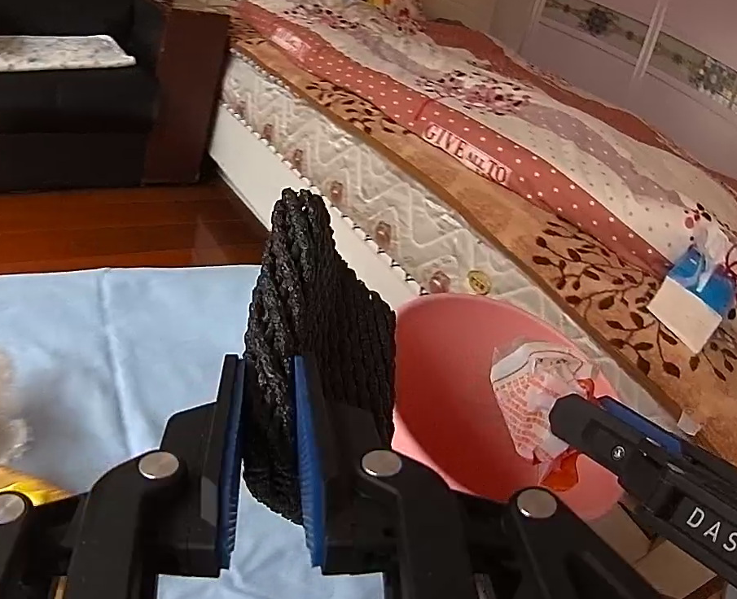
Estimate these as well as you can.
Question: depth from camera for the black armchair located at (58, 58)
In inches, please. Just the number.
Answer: 39.5

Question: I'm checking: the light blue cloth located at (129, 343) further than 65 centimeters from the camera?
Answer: No.

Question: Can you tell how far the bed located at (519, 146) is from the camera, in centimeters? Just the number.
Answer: 75.7

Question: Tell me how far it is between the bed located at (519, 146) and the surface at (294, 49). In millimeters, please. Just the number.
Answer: 658

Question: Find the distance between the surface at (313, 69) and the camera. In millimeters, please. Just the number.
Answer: 1054

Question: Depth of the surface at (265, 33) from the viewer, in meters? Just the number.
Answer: 1.222

